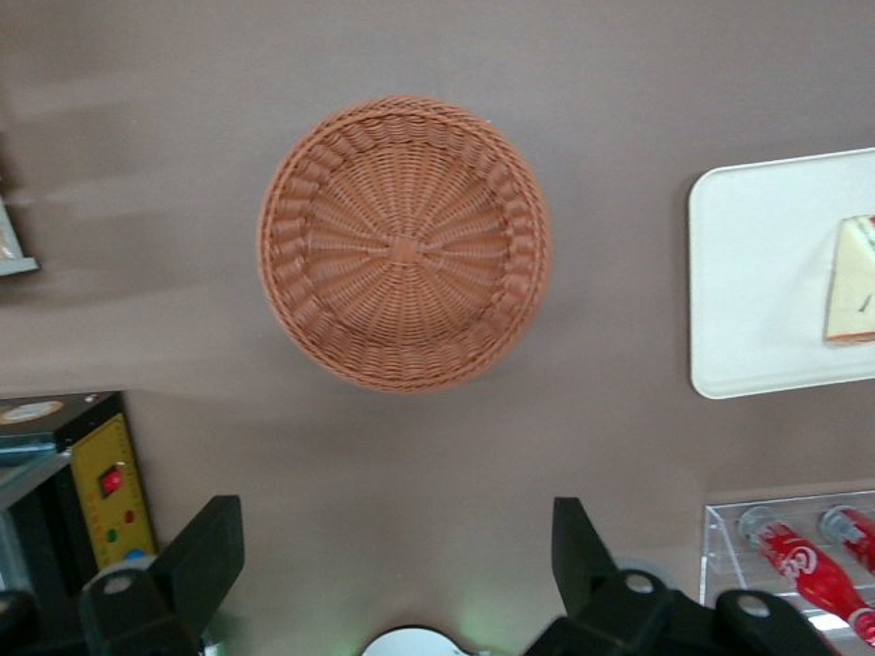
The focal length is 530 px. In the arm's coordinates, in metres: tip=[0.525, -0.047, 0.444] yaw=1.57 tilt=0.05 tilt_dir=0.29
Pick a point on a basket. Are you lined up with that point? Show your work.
Basket: at (404, 243)
Spot straight below the gripper: (422, 298)
Offset right in the image ≈ -0.018 m
Offset up in the image ≈ 0.060 m
Image right, in the arm's axes = (cos(yaw), sin(yaw)) = (cos(1.57), sin(1.57)) = (0.001, 1.000)
Image up, in the arm's axes = (-sin(yaw), cos(yaw)) = (-1.000, 0.001)
Move = offset right · image right + offset up · image up = -0.018 · (0.001, 1.000) + 0.060 · (-1.000, 0.001) = (-0.060, -0.018) m
Goal = tip + move = (0.525, -0.047) + (-0.060, -0.018) = (0.465, -0.065) m
Length of the move = √((-0.060)² + (-0.018)²) = 0.063 m
Lined up (within 0.02 m)? 0.063 ≥ 0.02, so no
